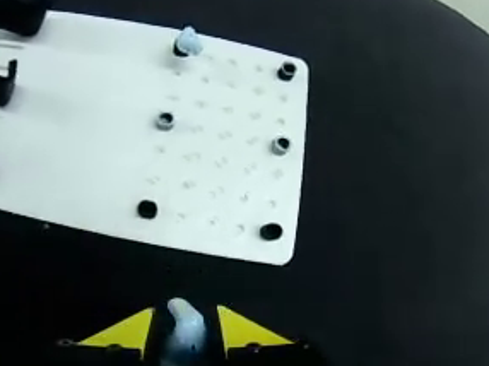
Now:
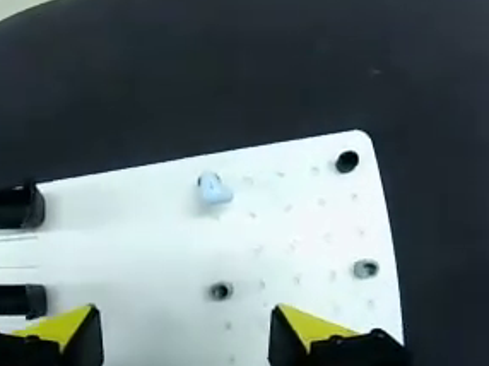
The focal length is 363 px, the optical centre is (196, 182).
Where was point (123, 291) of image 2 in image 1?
[82, 103]
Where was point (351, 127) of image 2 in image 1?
[297, 55]
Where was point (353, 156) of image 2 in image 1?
[291, 68]
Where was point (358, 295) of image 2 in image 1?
[269, 164]
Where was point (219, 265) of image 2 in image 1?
[169, 104]
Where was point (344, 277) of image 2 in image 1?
[262, 147]
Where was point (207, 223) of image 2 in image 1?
[169, 74]
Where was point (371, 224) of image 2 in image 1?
[291, 120]
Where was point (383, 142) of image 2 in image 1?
[317, 79]
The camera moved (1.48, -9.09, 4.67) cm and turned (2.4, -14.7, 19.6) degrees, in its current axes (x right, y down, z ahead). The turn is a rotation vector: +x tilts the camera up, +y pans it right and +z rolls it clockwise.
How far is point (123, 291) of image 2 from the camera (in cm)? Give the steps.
Same point in image 1: (82, 103)
Lens distortion: too large to triangulate
Depth ≈ 20.6 cm
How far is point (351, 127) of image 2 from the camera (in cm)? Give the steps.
Same point in image 1: (297, 55)
Lens distortion: too large to triangulate
Depth ≈ 20.8 cm
